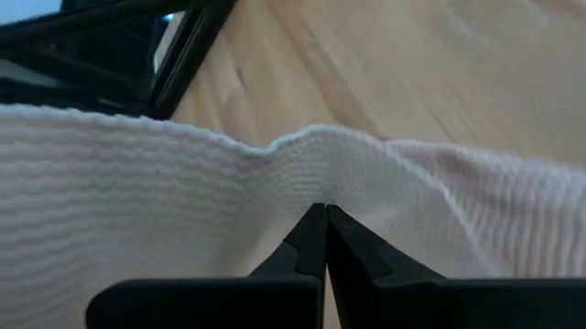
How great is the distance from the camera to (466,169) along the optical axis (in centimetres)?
12.3

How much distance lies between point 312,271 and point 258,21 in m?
0.27

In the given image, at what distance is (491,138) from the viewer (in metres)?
0.12

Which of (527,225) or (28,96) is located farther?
(28,96)

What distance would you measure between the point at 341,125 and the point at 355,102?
0.052 ft

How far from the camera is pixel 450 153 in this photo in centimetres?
12.6

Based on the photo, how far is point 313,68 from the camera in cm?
20.6

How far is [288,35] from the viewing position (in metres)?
0.23

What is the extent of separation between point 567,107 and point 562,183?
1.08 inches

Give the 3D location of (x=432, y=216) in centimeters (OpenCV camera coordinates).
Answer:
(5.9, 2.2, 13.0)

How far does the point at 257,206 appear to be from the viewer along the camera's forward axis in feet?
0.45

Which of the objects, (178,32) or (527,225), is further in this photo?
(178,32)

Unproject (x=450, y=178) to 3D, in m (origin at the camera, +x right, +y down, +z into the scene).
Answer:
(0.066, 0.006, 0.128)

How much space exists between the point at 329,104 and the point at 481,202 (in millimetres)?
104

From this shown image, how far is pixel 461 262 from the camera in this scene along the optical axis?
124 millimetres

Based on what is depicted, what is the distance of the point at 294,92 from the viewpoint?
21.7 cm

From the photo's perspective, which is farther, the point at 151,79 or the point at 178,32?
the point at 151,79
